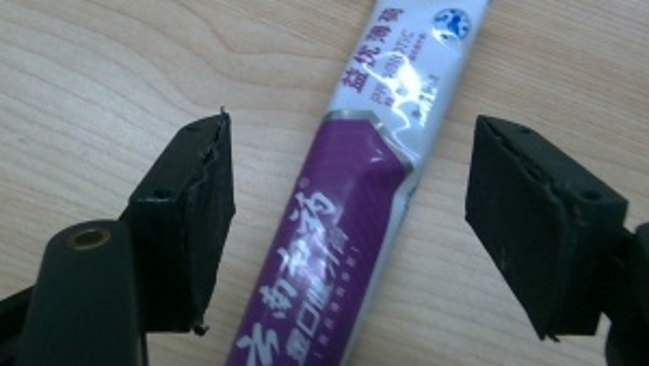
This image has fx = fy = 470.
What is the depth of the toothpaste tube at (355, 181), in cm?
15.1
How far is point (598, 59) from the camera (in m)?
0.184
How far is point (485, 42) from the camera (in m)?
0.186
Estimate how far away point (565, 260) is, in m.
0.067
